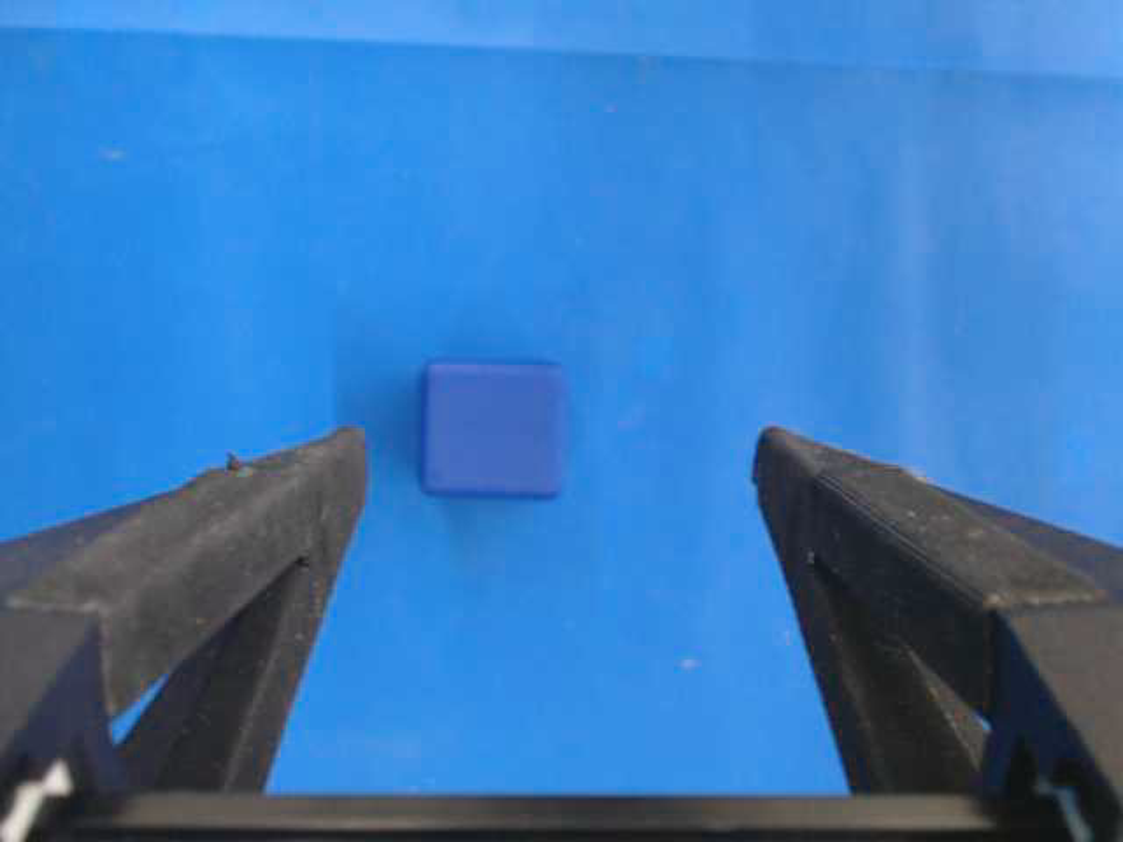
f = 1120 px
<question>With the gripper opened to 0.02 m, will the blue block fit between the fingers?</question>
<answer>No.</answer>
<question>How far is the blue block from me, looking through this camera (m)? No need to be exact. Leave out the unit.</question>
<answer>0.30</answer>
